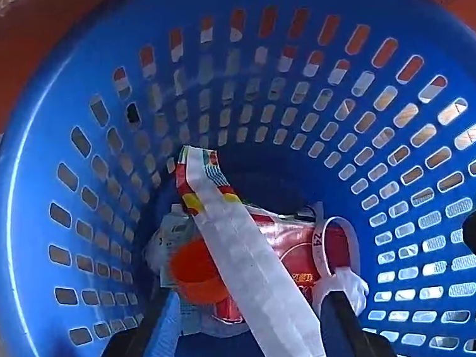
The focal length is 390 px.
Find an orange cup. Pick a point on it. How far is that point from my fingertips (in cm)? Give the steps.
Where the fingertips would meet: at (246, 302), depth ~ 13.1 cm
Orange cup: at (191, 265), depth ~ 25.4 cm
Forward = object depth - fingertip depth = 25.4 - 13.1 = 12.3 cm
Right of the fingertips ~ -3.7 cm
Down from the fingertips ~ 0.8 cm
Total distance = sqrt(forward**2 + right**2 + down**2) = sqrt(12.3**2 + (-3.7)**2 + 0.8**2) = 12.9 cm
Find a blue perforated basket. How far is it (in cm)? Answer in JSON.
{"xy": [335, 89], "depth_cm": 24.6}
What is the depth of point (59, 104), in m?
0.135
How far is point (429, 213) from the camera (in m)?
0.247
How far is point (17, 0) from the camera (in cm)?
7.5
